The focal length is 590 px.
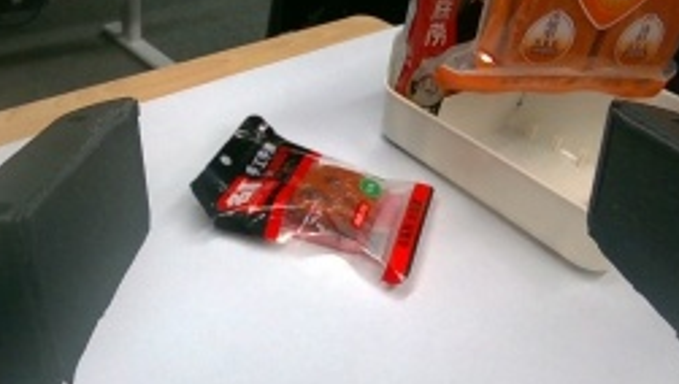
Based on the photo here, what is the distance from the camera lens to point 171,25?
2068 mm

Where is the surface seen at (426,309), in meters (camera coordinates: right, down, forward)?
(0.052, 0.071, 0.359)

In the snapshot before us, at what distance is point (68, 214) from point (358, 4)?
1.562 m

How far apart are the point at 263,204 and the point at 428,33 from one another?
18.1cm

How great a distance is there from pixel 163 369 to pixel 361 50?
1.440ft

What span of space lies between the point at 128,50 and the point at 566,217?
176.6 cm

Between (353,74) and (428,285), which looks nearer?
(428,285)

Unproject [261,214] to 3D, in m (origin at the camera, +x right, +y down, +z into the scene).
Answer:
(-0.050, 0.014, 0.376)

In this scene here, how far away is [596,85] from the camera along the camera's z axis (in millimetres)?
403

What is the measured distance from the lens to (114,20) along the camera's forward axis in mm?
2066

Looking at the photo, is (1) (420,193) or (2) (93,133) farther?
(1) (420,193)

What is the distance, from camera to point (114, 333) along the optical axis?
1.015 ft

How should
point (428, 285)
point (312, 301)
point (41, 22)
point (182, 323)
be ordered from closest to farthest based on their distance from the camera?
1. point (182, 323)
2. point (312, 301)
3. point (428, 285)
4. point (41, 22)

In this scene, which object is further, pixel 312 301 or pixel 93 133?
pixel 312 301

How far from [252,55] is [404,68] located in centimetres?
22.8

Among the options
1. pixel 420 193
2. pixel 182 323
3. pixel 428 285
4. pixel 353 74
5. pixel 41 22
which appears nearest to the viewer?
pixel 182 323

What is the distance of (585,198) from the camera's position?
0.468 meters

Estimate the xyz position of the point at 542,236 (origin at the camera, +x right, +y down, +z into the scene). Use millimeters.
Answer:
(141, 31, 413)

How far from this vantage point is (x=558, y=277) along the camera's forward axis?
400 mm

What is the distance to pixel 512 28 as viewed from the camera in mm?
374

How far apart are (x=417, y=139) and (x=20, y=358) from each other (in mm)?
411

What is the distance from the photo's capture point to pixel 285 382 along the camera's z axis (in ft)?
0.996

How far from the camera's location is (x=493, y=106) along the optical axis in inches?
20.11
